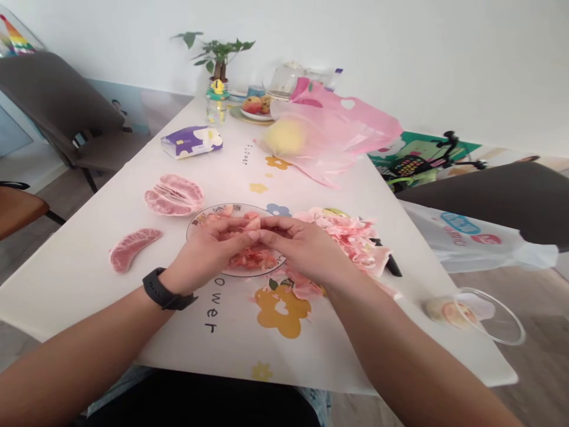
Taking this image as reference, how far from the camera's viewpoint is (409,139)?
4.905 ft

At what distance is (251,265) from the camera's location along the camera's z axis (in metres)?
0.325

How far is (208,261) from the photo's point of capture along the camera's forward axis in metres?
0.193

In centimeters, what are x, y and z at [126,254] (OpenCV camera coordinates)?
(-26.5, 9.5, 25.1)

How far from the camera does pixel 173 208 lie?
32.4 centimetres

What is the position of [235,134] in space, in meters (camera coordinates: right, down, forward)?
(-0.187, -0.406, 0.693)

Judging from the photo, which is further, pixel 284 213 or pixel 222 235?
pixel 284 213

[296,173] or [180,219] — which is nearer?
[180,219]

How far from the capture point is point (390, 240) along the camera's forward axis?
1.744ft

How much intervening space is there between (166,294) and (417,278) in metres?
0.484

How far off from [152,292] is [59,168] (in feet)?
5.881

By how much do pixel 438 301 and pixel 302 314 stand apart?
0.249 m

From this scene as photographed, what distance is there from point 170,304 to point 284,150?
0.594m

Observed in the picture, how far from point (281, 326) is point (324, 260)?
18.8 centimetres

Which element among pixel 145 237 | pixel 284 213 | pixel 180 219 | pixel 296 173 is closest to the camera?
pixel 145 237

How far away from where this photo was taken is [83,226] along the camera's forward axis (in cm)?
25.8

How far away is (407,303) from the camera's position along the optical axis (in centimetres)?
42.2

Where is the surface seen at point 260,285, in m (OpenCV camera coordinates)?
(-0.043, 0.171, 0.329)

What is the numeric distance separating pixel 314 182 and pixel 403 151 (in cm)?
126.4

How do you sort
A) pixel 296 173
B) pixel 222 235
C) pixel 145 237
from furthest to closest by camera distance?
pixel 296 173
pixel 145 237
pixel 222 235

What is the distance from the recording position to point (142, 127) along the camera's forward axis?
3.533 ft

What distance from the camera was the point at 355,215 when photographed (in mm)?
568
